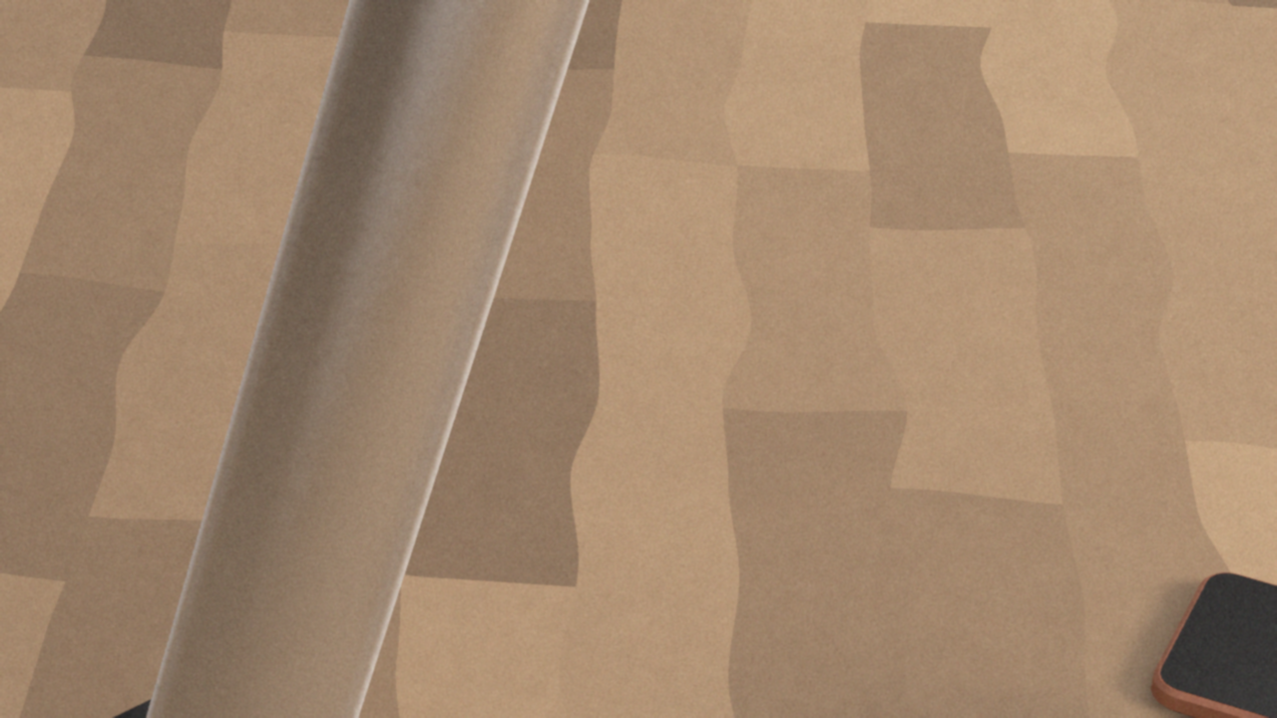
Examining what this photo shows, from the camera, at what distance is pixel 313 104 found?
134.0 cm

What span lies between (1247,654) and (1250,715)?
0.099 feet

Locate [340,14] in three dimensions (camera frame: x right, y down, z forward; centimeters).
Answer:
(-12.7, -14.7, 140.9)

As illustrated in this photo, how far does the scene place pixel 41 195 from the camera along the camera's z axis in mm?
1267

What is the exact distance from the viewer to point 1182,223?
50.87 inches

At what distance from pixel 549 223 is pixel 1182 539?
29.1 cm

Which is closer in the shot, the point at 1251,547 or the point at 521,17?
the point at 521,17

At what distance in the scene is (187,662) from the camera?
0.72 metres

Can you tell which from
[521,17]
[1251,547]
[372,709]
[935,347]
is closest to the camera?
[521,17]

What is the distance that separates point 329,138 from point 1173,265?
2.157 ft

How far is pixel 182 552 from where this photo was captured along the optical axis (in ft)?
3.53

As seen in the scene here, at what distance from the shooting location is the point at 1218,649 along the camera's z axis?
1046 mm

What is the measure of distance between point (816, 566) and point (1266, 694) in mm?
153

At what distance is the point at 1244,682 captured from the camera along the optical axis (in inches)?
40.65

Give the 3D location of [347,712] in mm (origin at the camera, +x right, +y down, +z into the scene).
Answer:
(-64, 78, 731)

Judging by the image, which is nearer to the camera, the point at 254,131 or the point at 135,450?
the point at 135,450

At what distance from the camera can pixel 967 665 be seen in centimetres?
104.6

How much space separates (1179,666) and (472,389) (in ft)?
0.91

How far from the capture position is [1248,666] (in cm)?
103.9

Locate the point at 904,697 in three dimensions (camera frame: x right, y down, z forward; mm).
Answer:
(83, 106, 1031)

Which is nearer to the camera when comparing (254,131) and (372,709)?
(372,709)

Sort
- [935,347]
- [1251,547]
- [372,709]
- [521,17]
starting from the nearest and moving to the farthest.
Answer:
[521,17] → [372,709] → [1251,547] → [935,347]

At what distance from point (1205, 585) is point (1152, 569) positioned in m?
0.03
